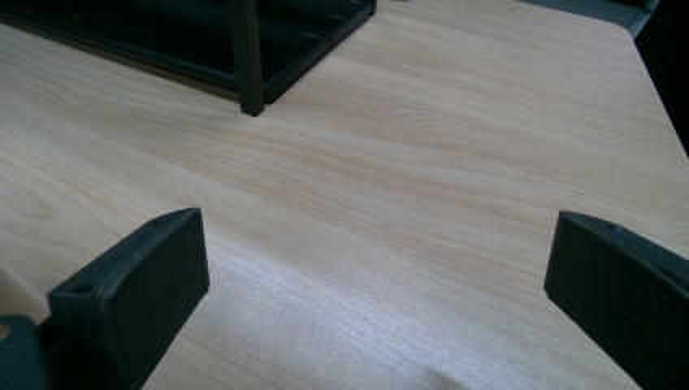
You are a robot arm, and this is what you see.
> Compare the depth of the surface at <117, 280> and the surface at <246, 59>; which is closer to the camera? Tell me briefly.
It looks like the surface at <117, 280> is nearer.
> Please tell me the depth of the surface at <546, 225> as seen from the camera. No need to be exact. Tell me briefly.
The surface at <546, 225> sits about 0.22 m away.
> Tell me the distance from the viewpoint to the surface at <593, 147>. No need to be exact. Tell me briefly.
Roughly 0.28 m.
> Compute the depth of the surface at <496, 47> in camera coordinates. No need to be exact. Tell me briefly.
Maybe 0.41 m.
> In three-dimensional space, how far apart are the surface at <496, 47> and the surface at <246, 59>? No need to be exact. Tell me briefly.
Estimated: 0.31 m.
> How far from the surface at <593, 147> is the surface at <117, 280>? No need to be exact. Tell me briefly.
It comes to 0.33 m.
